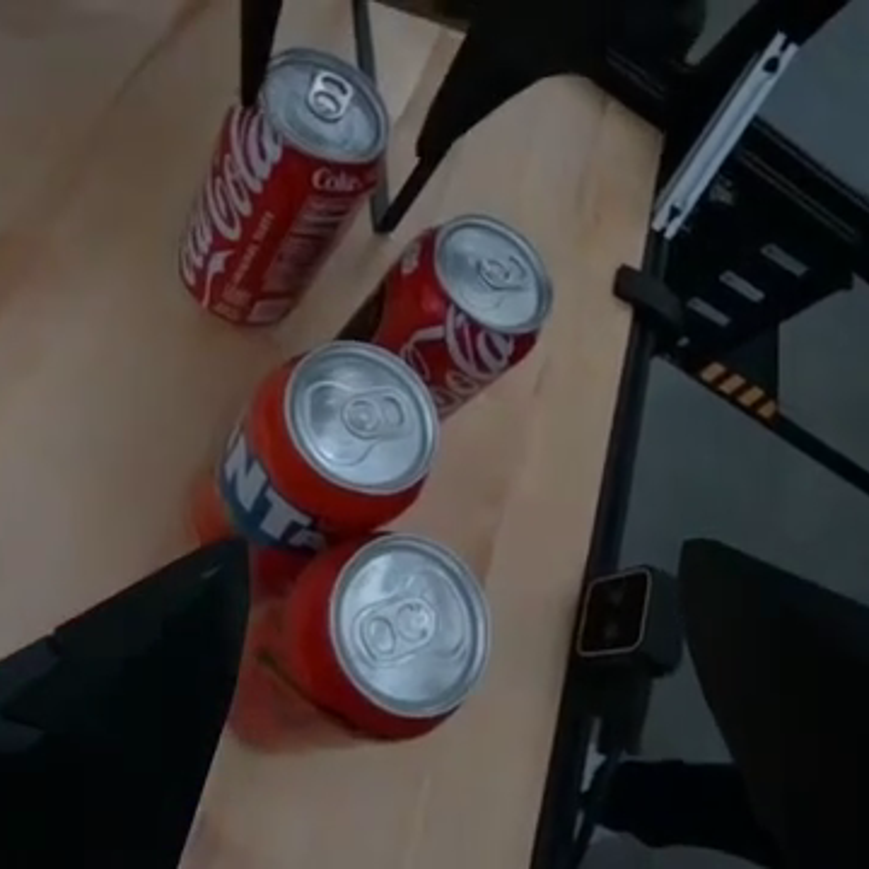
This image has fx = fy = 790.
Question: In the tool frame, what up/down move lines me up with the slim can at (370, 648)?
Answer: Down 7.8 centimeters

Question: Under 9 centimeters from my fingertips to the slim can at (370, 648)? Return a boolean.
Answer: False

